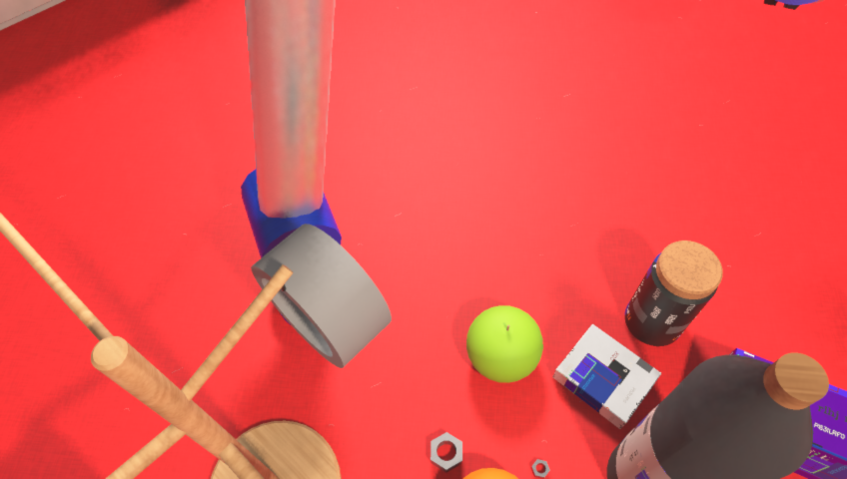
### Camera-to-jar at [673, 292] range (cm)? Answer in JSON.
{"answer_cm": 60.8}

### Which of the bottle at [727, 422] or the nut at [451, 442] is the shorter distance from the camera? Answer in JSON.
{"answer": "bottle"}

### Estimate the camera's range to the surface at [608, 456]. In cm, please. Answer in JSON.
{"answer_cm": 64.7}

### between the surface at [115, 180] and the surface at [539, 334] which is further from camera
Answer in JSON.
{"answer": "surface at [115, 180]"}

